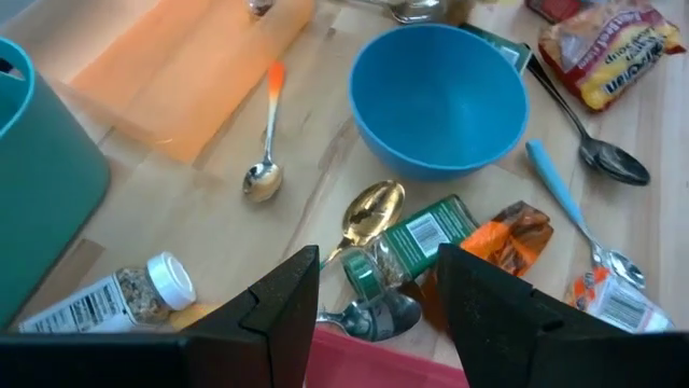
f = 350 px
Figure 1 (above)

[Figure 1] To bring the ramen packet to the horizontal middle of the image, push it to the left.
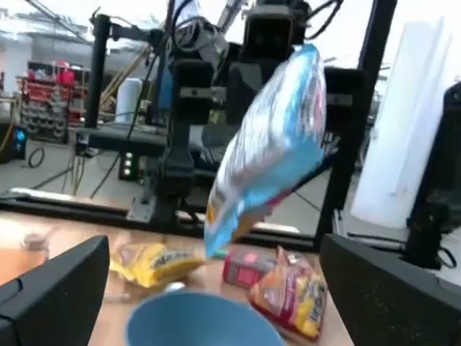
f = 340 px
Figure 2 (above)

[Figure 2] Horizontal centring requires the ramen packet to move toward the right.
